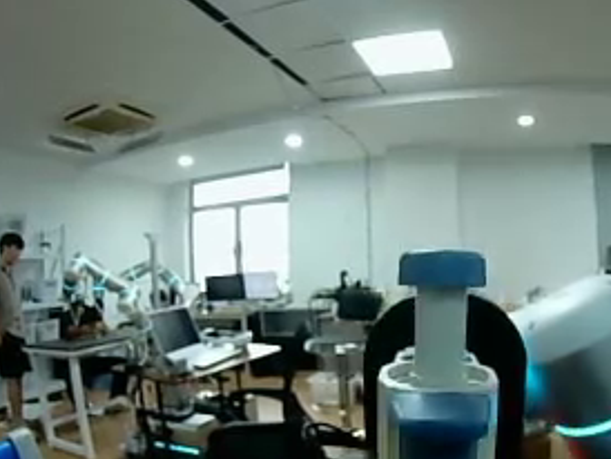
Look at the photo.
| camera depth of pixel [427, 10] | 8.4 ft |
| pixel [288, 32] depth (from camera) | 9.4 ft |
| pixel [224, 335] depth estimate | 8.7 ft |
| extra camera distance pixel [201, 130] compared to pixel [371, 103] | 2.0 ft |
